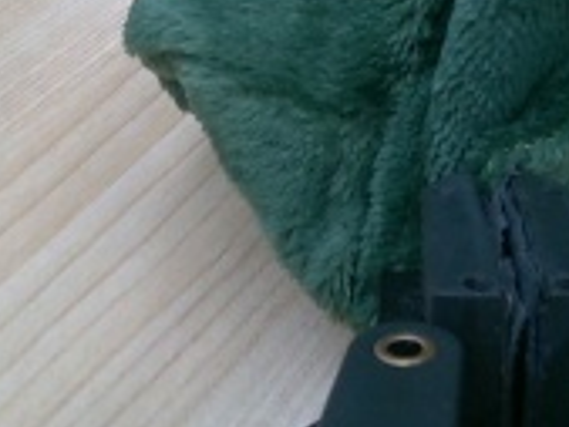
### What distance separates point <99, 82> from point <257, 99>?
(A) 6.3 in
(B) 3.8 in
B

### Tell me the distance from the camera to point <55, 92>.
(A) 13.8 in
(B) 7.8 in
B

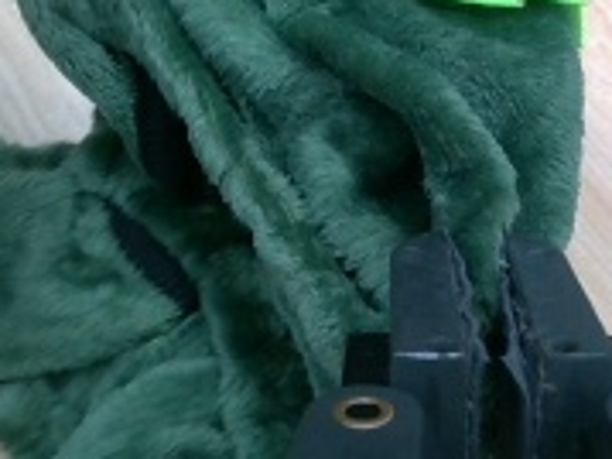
### What distance separates point <333, 330> from point <466, 39>?
(A) 3.0 in
(B) 2.0 in
(C) 1.4 in
B

### Tell me the distance from the camera to point <49, 8>.
(A) 4.6 in
(B) 6.5 in
(C) 3.3 in
B

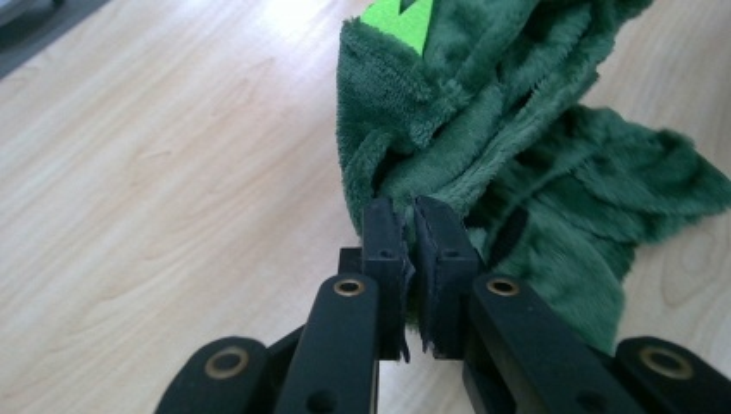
### What distance separates point <150, 181> from point <643, 157>?
(A) 19.9 in
(B) 11.0 in
(C) 35.9 in
(D) 6.1 in
B

### Tell me the distance from the camera to point <643, 157>.
(A) 14.2 in
(B) 7.0 in
(C) 3.5 in
B

